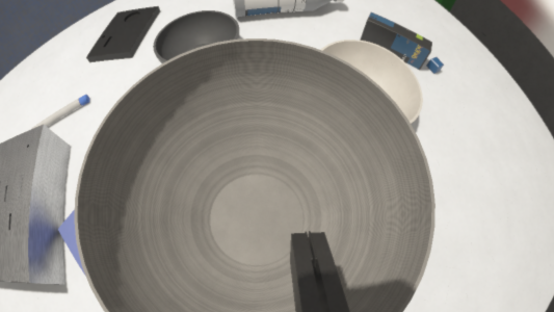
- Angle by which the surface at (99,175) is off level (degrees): 83
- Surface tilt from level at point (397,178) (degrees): 76
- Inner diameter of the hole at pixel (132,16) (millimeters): 32
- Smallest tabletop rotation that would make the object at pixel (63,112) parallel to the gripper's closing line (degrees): 23
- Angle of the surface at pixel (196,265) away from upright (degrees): 46
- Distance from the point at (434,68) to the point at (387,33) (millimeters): 95
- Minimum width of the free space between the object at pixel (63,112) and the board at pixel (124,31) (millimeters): 75
